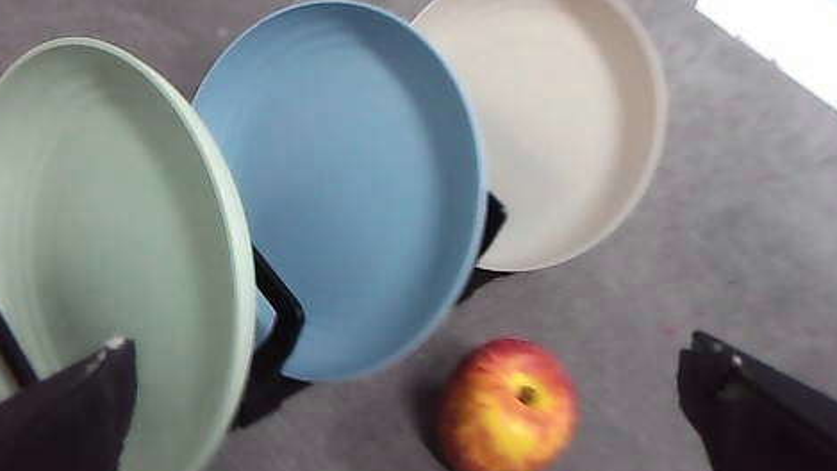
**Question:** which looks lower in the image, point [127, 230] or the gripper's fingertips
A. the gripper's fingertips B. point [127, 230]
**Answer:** A

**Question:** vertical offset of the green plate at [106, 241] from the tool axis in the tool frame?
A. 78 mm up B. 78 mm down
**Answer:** B

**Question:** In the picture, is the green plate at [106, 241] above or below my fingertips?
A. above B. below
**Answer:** A

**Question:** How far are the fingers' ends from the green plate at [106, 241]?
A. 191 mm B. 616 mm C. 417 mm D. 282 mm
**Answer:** D

